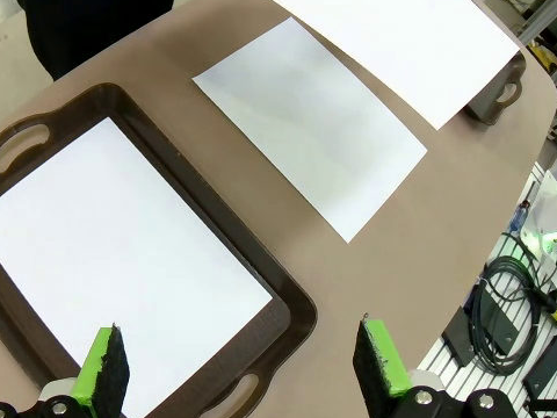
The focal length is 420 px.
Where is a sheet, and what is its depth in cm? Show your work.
Location: (296, 101)
Endpoints: (245, 46), (388, 197)
Span in pixels = √((388 − 245)² + (197 − 46)²) = 208 px
Actual span ≈ 29.4 cm
Distance from the camera = focal length × actual span ÷ span in pixels = 420 × 29.4 ÷ 208 = 59.4 cm
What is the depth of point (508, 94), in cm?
64.8
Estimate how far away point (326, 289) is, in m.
0.495
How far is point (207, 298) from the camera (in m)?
0.459
